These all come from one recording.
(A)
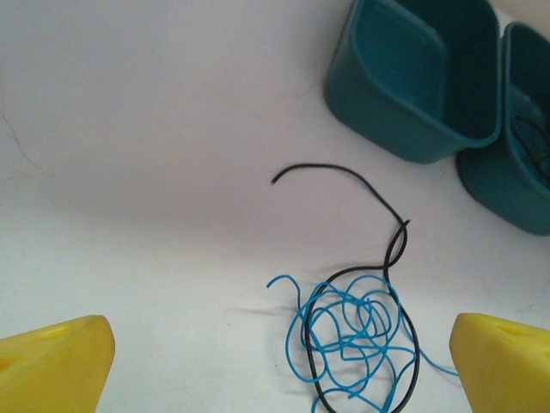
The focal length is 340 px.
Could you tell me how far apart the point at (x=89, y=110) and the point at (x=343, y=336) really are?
239 millimeters

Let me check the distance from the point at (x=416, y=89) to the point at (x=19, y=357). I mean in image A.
406 millimeters

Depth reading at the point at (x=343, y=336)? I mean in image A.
244 millimeters

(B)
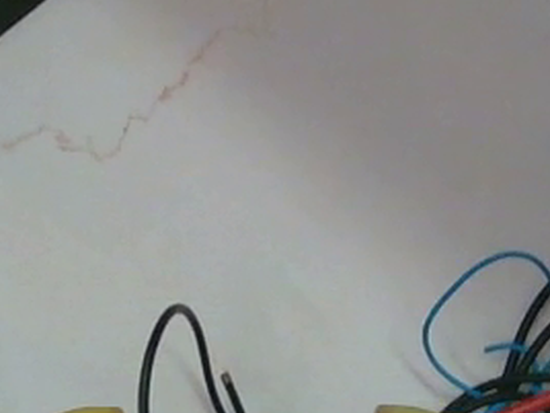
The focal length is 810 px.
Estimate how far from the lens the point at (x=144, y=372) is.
315 millimeters

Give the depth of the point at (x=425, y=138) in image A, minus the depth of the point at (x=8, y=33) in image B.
-156 millimeters

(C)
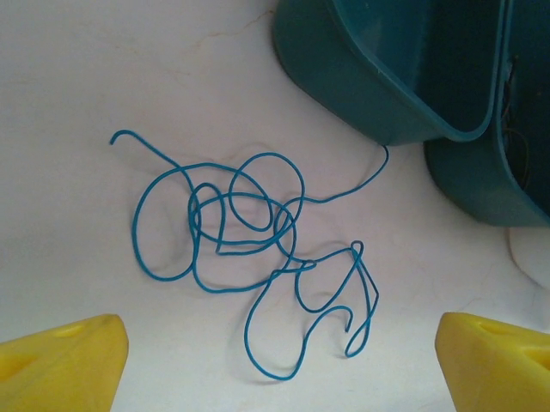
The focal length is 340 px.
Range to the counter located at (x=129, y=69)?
164 millimeters

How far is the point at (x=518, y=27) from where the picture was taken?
369 millimeters

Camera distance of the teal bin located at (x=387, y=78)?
172 millimeters

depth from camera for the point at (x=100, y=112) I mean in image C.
155 millimeters

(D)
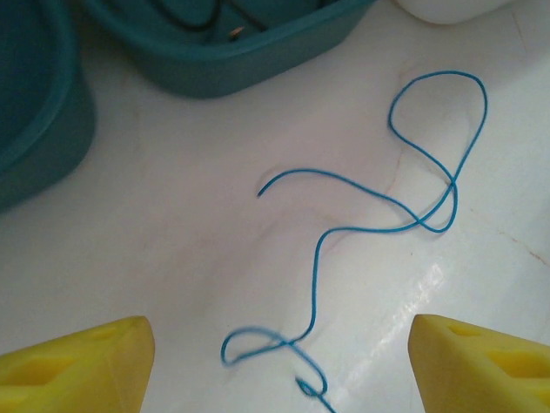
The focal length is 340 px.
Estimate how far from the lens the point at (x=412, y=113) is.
215 millimeters

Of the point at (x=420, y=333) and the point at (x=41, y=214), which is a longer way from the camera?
The point at (x=41, y=214)

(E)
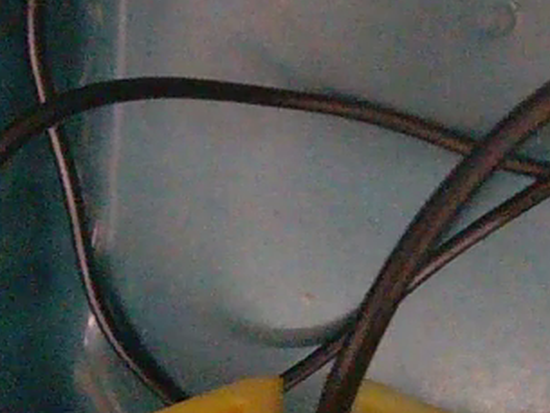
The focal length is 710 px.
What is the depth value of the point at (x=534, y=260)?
120 millimeters

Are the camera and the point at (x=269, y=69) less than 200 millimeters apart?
Yes

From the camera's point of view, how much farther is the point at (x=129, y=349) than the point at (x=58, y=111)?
44 millimeters

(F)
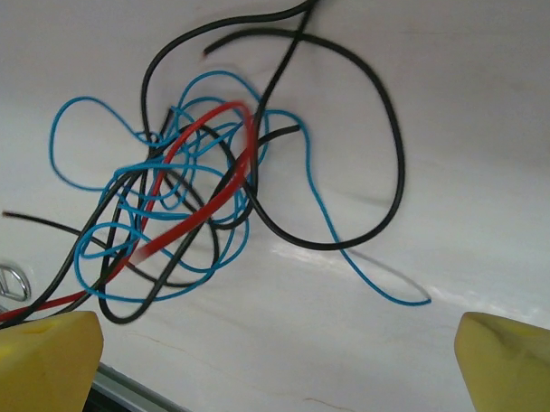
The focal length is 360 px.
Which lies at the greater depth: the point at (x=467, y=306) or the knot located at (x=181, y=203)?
The knot located at (x=181, y=203)

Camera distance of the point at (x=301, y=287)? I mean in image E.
131 millimeters

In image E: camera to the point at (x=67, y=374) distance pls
140 millimeters

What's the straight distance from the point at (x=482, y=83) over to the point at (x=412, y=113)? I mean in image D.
59 millimeters

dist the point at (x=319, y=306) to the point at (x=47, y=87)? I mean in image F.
237 millimeters

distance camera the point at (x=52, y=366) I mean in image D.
72 millimeters

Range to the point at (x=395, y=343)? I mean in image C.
252 millimeters

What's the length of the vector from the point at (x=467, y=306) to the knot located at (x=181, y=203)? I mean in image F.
162 millimeters

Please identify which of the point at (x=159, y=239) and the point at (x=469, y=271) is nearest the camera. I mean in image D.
The point at (x=159, y=239)

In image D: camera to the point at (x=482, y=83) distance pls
228 millimeters

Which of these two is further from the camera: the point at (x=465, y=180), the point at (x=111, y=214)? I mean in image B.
The point at (x=111, y=214)

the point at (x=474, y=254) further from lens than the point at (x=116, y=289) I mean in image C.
Yes

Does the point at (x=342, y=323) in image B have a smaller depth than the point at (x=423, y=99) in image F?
No

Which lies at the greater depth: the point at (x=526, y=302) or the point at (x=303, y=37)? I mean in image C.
The point at (x=526, y=302)

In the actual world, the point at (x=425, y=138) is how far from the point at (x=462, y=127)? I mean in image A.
82 millimeters

